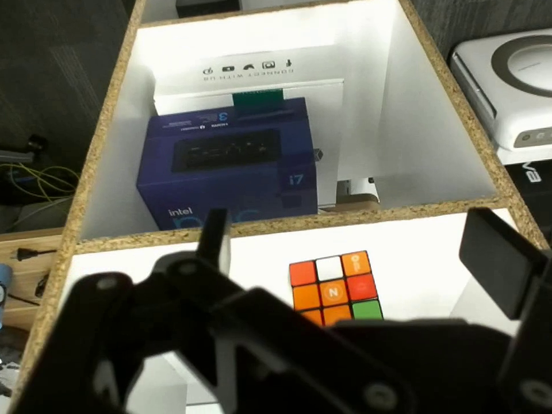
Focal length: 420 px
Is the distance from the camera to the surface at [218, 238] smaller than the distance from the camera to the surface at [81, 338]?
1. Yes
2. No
2.
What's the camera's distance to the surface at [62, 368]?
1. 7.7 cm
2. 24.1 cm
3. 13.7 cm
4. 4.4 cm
1.
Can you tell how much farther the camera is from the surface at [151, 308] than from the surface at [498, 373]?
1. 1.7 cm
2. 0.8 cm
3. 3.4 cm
3.
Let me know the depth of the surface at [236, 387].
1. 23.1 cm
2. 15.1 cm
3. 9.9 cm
3.
